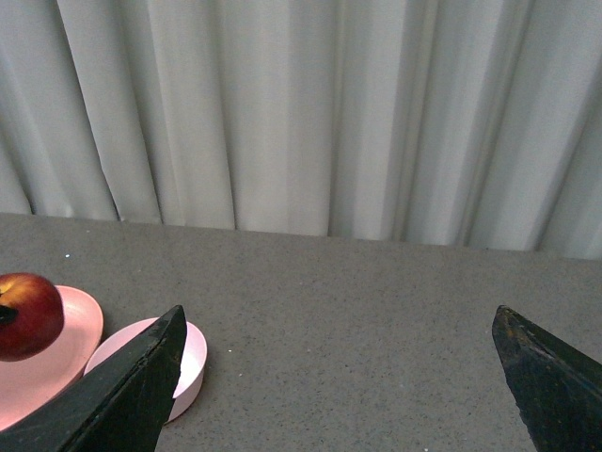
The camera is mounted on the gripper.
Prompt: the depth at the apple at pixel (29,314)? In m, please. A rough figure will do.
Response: 0.36 m

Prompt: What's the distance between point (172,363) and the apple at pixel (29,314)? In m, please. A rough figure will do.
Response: 0.36 m

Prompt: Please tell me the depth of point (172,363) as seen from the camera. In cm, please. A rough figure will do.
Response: 9 cm

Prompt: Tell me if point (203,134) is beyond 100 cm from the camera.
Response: No

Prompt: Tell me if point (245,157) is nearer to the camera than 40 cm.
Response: No

